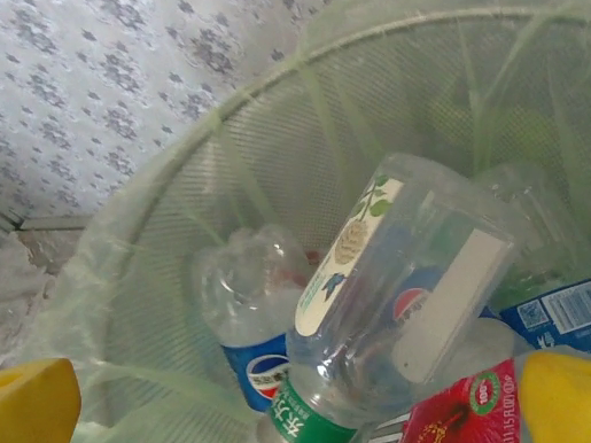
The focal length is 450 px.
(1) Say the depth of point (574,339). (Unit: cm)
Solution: 20.9 centimetres.
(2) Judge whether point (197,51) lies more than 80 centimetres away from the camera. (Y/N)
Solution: N.
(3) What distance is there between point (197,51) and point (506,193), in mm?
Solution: 291 millimetres.
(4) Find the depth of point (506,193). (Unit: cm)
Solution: 27.6 centimetres.
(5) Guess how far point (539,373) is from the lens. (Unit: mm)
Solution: 88 millimetres.
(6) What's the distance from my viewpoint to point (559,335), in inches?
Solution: 8.3 inches.
